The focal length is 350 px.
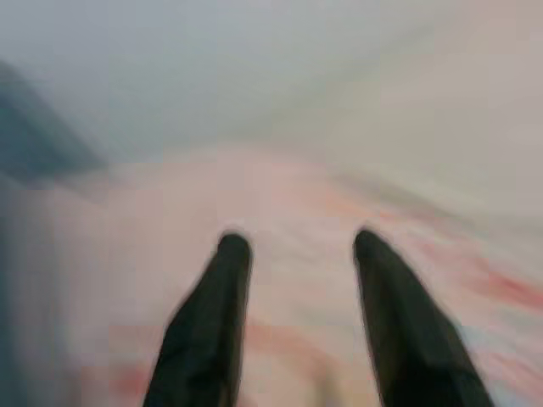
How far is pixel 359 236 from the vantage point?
100 mm

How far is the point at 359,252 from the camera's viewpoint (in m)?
0.098

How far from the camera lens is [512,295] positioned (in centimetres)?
27.8

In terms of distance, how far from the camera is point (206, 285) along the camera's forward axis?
74mm

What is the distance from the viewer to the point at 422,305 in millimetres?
71

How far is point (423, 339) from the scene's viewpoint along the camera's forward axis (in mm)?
64

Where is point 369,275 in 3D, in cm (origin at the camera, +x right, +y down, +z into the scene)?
(2.4, 1.9, 8.9)

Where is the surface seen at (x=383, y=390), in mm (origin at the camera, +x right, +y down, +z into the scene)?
(24, 40, 74)

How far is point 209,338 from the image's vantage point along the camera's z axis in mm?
63

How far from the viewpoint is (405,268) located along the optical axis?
0.081 metres

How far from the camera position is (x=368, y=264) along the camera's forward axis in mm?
91
